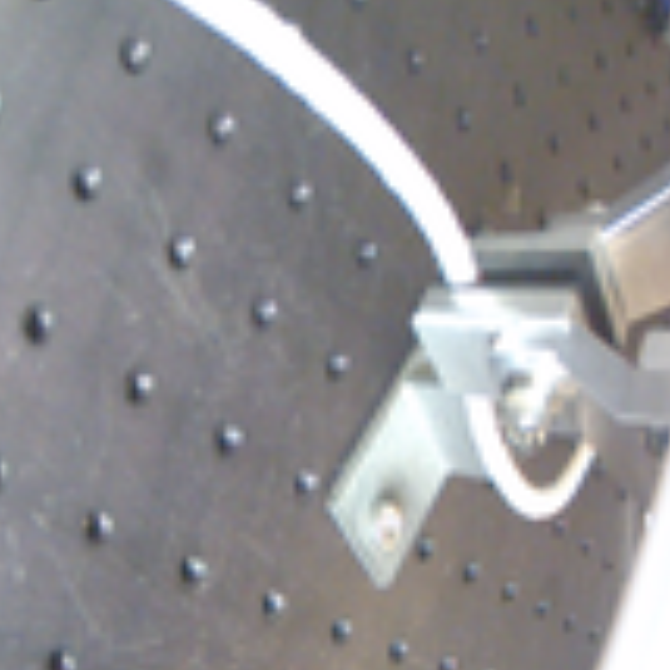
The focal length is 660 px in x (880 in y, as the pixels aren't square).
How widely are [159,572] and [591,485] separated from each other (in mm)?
188

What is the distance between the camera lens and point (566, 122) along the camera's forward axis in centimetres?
24.5

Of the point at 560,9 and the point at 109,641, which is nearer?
the point at 109,641

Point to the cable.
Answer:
(291, 65)

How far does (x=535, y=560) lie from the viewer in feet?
0.76

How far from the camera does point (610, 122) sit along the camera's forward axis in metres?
0.27

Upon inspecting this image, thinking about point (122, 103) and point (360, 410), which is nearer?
point (122, 103)

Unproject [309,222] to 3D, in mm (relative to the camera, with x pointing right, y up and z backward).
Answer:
(-6, 22, -166)

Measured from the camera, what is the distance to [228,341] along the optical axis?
0.15 m

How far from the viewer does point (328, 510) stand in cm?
17.1

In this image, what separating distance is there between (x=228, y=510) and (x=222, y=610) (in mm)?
19

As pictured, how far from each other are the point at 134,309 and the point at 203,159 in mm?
31

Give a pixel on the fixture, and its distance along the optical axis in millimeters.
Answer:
[410, 447], 187 millimeters

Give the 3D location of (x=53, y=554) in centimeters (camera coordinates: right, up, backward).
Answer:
(-5.8, -3.5, -12.5)

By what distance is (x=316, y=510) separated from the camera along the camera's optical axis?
168mm

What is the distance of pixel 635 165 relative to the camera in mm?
285

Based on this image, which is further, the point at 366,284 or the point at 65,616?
the point at 366,284

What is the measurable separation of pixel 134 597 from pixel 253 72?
0.10 metres

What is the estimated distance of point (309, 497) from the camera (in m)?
0.17
